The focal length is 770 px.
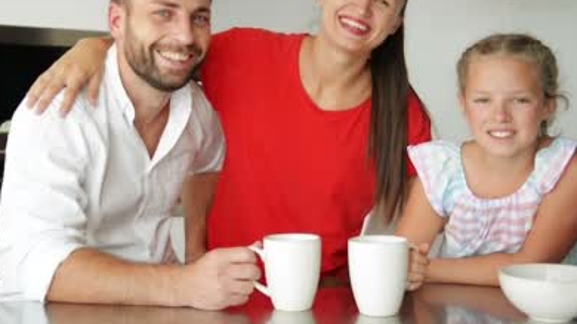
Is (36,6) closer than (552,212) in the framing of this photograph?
No

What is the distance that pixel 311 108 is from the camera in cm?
169

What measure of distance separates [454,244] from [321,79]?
489 mm

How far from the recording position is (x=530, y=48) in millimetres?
1426

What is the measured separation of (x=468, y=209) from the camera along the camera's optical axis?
4.64 feet

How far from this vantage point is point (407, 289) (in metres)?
1.12

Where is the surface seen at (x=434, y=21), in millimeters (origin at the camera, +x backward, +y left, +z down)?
(-3488, -664, -640)

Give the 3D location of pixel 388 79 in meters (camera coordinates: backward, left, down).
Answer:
(-1.70, -0.22, -0.18)

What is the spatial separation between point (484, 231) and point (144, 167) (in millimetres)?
632

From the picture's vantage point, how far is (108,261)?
1.08 m

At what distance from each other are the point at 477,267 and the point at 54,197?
0.67 meters

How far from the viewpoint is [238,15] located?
355 centimetres

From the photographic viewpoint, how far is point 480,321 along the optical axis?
945 mm

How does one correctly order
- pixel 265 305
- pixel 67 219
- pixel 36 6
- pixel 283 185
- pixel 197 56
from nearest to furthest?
1. pixel 265 305
2. pixel 67 219
3. pixel 197 56
4. pixel 283 185
5. pixel 36 6

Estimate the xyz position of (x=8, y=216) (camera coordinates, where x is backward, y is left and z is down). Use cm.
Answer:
(-120, 43, 8)

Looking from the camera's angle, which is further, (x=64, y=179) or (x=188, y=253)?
(x=188, y=253)

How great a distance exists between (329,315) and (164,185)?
606 mm

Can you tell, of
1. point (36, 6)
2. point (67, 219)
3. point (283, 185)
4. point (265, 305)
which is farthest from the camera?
point (36, 6)

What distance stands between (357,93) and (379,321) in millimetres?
845

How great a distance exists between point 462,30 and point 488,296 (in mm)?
2432

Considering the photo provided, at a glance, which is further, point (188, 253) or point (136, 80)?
point (188, 253)

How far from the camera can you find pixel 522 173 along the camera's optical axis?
1414mm

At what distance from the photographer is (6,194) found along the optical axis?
4.04 ft
